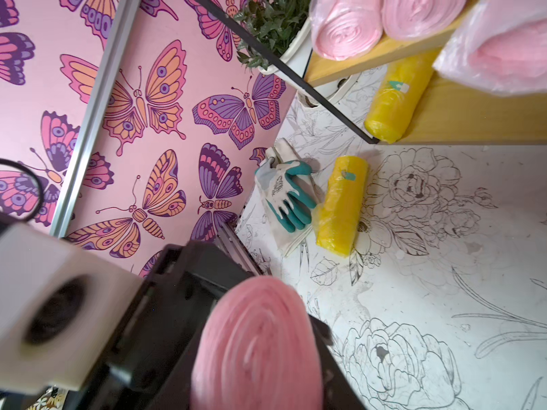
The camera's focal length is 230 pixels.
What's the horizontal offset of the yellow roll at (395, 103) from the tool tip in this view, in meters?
Right 0.178 metres
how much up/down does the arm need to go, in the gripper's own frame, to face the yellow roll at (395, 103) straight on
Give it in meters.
Up 0.061 metres
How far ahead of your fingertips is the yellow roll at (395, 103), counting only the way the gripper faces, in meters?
0.258 metres
